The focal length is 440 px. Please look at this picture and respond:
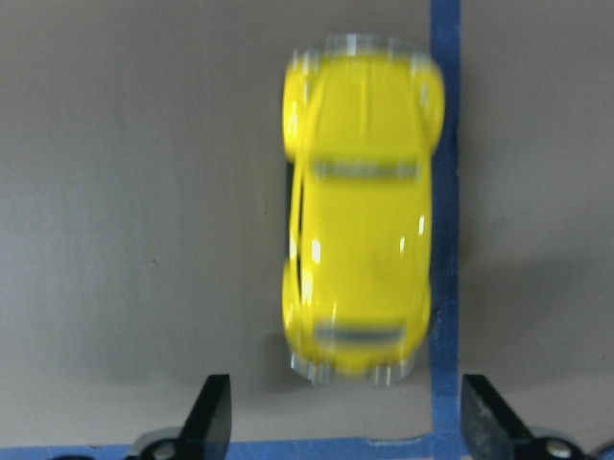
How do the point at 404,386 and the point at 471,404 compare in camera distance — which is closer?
the point at 471,404

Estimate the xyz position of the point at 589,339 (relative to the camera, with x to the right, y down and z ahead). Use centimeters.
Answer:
(10.5, 4.1, 16.7)

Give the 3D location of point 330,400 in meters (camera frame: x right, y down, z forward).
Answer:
(0.008, 0.064, 0.170)

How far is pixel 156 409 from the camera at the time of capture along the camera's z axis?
0.170 meters

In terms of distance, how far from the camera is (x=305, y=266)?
132mm

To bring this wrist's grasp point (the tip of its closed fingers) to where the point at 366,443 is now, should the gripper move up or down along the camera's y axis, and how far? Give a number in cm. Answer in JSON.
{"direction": "down", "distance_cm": 2.4}

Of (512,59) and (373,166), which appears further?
(512,59)

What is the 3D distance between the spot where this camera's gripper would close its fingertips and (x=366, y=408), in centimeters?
1.7

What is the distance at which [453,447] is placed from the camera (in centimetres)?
17.2

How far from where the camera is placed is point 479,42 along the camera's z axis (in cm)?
15.3

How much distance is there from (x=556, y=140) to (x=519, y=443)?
0.340ft

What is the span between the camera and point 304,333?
0.134 metres

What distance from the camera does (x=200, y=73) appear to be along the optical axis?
15.4 cm

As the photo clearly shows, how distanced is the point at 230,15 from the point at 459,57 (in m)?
0.080

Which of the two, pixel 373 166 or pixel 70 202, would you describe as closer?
pixel 373 166

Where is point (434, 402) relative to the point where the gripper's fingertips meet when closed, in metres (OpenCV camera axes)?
(0.035, 0.008, 0.010)

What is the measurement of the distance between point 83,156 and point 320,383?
120 mm

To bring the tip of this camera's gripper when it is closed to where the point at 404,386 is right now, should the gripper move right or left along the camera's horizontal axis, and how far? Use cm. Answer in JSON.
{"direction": "right", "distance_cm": 2.4}

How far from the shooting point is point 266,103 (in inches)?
6.13

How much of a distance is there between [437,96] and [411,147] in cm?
1.9

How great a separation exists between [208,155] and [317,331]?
0.240 ft

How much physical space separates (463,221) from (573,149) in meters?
0.046

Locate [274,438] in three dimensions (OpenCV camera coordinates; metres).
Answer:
(-0.013, 0.080, 0.172)

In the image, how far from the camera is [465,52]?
0.154m

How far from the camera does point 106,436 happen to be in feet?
0.561
